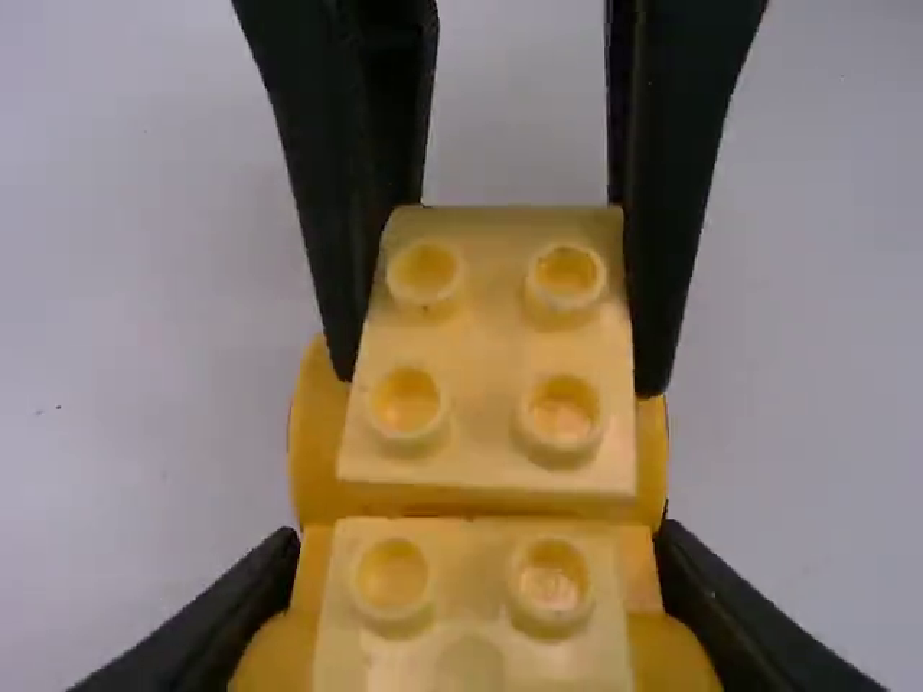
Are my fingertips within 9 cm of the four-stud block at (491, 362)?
yes
